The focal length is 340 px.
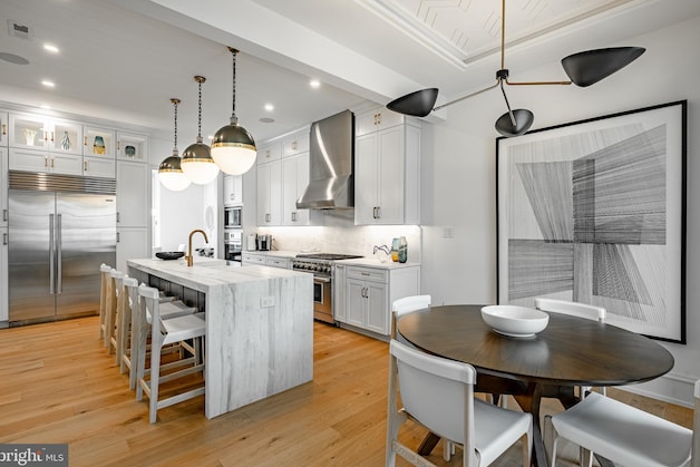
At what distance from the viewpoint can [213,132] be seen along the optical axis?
5.84 meters

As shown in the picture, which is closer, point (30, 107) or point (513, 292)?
point (513, 292)

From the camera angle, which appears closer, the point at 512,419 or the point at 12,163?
the point at 512,419

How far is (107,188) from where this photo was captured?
516 cm

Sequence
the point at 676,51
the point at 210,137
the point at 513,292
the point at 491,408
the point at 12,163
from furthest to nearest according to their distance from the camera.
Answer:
the point at 210,137 → the point at 12,163 → the point at 513,292 → the point at 676,51 → the point at 491,408

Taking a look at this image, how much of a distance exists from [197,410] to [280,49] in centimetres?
267

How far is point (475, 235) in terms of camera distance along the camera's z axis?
3.73m

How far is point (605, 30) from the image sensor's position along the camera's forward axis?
8.47 ft

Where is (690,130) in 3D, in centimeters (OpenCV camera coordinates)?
(245, -74, 247)

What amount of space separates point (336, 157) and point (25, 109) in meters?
4.19

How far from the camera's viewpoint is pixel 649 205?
261cm

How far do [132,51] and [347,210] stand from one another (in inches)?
123

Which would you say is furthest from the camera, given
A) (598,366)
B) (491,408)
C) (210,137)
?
(210,137)

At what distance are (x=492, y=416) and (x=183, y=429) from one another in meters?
1.89

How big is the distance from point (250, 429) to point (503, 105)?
3.61 m

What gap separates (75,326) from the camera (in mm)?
4551

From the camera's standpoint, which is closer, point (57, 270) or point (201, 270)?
point (201, 270)

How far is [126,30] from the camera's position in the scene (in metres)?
2.68

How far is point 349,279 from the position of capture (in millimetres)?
4262

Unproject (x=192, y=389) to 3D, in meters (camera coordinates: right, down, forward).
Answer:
(-1.27, 1.26, 2.76)

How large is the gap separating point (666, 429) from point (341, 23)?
294 centimetres

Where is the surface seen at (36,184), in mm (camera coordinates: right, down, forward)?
(-4223, -661, 4570)

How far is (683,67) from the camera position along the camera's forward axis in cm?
250
